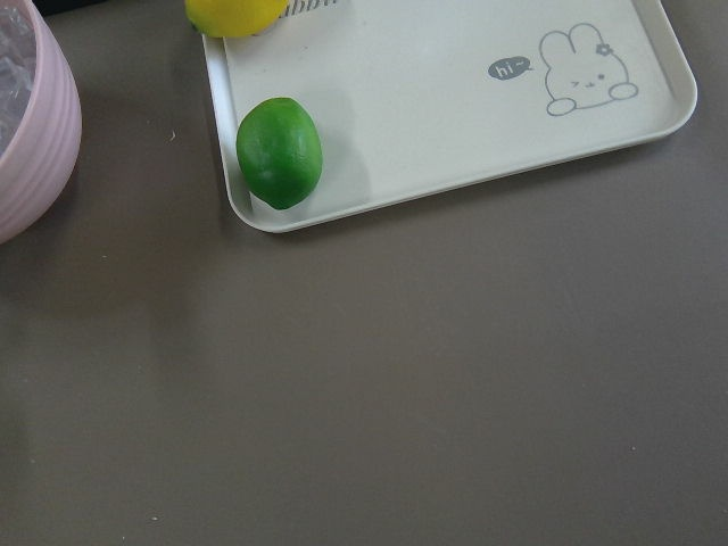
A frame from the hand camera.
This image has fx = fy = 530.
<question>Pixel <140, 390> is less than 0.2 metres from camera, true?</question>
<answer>No</answer>
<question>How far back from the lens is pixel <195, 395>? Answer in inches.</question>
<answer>13.3 inches</answer>
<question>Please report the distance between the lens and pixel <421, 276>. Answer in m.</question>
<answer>0.338 metres</answer>
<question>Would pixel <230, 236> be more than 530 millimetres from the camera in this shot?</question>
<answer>No</answer>
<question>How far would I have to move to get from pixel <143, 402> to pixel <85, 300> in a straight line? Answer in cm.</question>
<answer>8.3 centimetres</answer>
